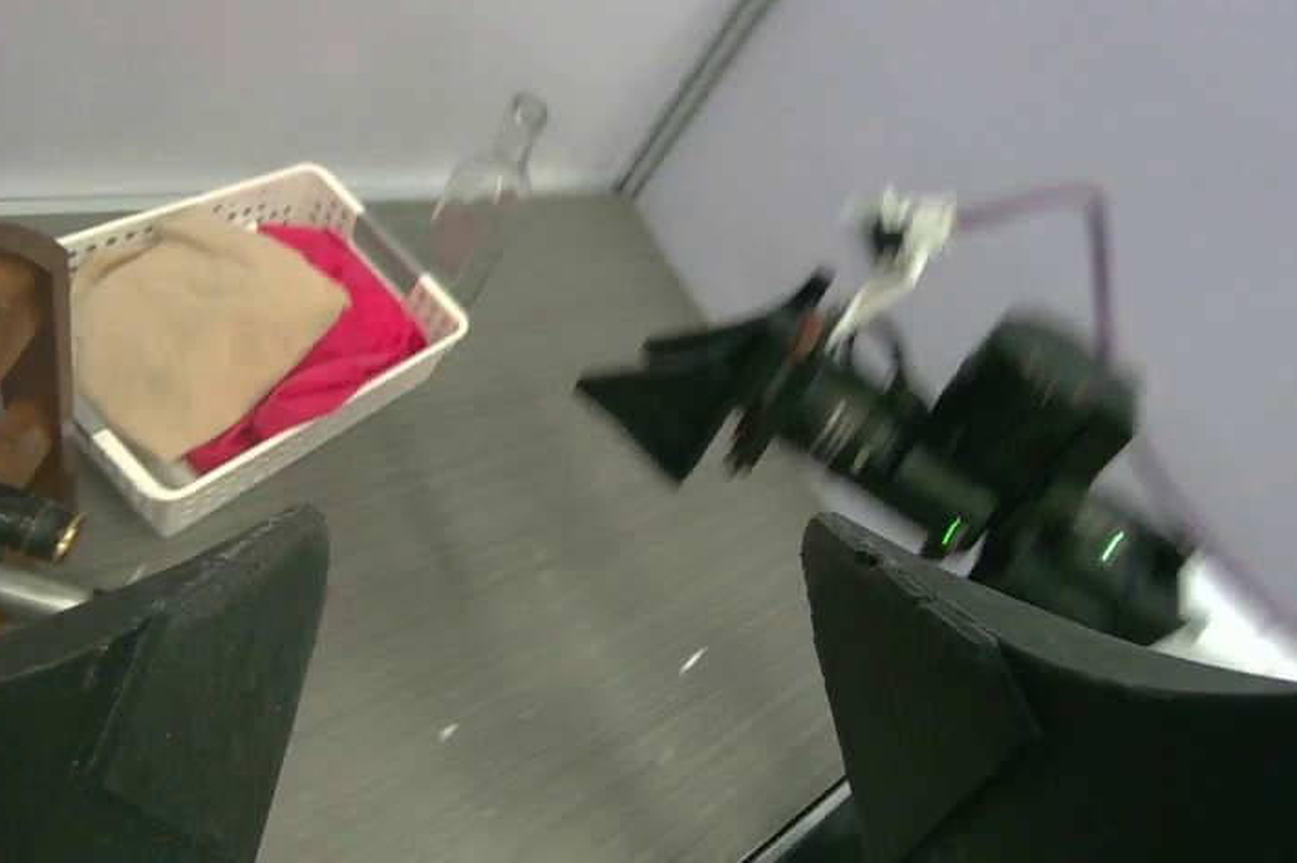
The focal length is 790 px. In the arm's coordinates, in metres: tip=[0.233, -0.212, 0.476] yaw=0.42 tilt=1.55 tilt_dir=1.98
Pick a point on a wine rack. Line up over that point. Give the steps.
Wine rack: at (8, 355)
Where the gripper would land: below the picture
Error right in the picture ≈ -0.161 m
Error up in the picture ≈ 0.157 m
Picture right, in the arm's axes = (cos(yaw), sin(yaw)) = (cos(0.42), sin(0.42)) = (0.913, 0.408)
Picture up, in the arm's axes = (-sin(yaw), cos(yaw)) = (-0.408, 0.913)
Move = error right × picture right + error up × picture up = -0.161 × (0.913, 0.408) + 0.157 × (-0.408, 0.913) = (-0.211, 0.078) m
Target = tip + move = (0.233, -0.212) + (-0.211, 0.078) = (0.022, -0.134) m
Length of the move = √((-0.211)² + 0.078²) = 0.225 m
Lined up already (within 0.02 m)? 0.225 ≥ 0.02, so no
